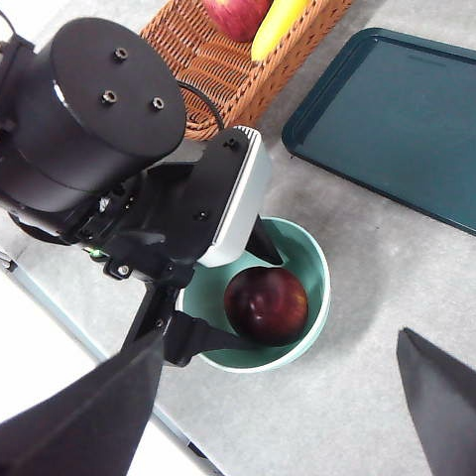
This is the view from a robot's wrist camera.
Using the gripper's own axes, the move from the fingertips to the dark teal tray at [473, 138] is 16.3 cm right, 1.3 cm up and 27.7 cm forward.
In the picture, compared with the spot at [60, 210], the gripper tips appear lower.
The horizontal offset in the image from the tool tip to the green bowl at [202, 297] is 6.2 cm left.
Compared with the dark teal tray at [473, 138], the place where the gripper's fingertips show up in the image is lower.
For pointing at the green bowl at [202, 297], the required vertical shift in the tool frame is down.
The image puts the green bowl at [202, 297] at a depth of 35.5 cm.
